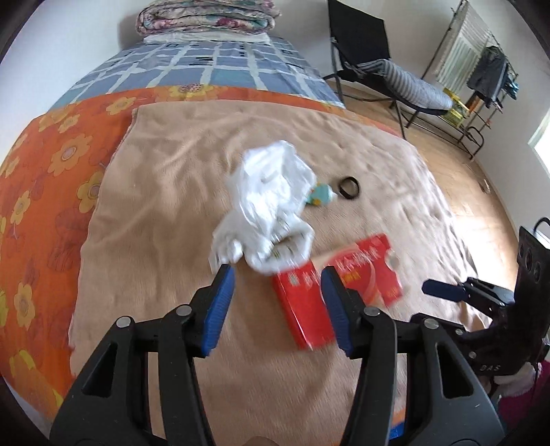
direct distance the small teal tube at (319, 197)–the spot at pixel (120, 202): 0.23m
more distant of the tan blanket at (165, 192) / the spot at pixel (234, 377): the tan blanket at (165, 192)
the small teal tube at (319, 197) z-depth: 0.25m
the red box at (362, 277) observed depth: 0.20m
